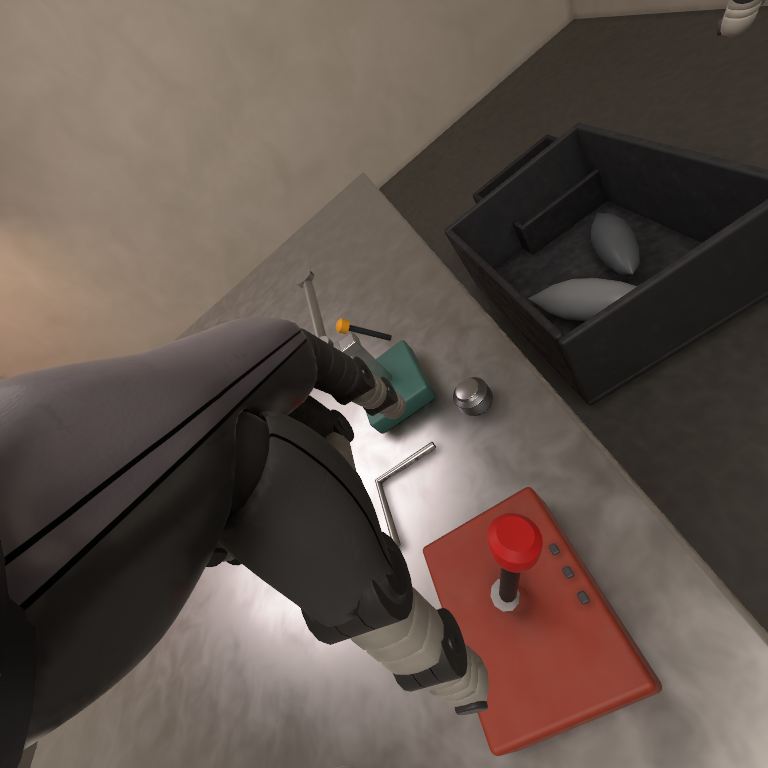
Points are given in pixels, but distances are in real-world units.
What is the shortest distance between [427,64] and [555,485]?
11.929 feet

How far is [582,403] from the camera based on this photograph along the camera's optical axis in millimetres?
1401

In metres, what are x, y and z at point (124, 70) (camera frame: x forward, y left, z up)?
(2.628, 1.740, 2.102)

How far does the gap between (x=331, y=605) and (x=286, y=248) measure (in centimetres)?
155.9

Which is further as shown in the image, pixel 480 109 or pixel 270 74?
pixel 480 109

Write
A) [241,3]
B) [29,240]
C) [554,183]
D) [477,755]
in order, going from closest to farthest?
[477,755]
[554,183]
[241,3]
[29,240]

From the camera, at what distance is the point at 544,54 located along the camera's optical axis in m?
3.041

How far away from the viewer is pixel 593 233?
160.5 centimetres

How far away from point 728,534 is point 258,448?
134.6cm

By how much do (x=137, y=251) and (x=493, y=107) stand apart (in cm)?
314.8

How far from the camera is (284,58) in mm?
2793

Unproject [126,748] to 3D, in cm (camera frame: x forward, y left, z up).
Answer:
(64.4, 42.3, -59.9)

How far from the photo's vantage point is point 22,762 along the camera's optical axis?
2.129 m

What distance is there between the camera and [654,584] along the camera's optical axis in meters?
0.376

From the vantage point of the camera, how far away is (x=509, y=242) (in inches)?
75.60

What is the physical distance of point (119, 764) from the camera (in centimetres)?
63.4

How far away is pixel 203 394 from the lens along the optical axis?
0.068 metres

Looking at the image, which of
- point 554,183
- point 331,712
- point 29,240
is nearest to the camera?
point 331,712

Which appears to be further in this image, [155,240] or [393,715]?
[155,240]

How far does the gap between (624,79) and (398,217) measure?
2224mm

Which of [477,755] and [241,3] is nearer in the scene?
[477,755]

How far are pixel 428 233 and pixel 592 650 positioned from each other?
260.3 centimetres

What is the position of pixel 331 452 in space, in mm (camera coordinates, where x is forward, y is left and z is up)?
(85, 11, -15)
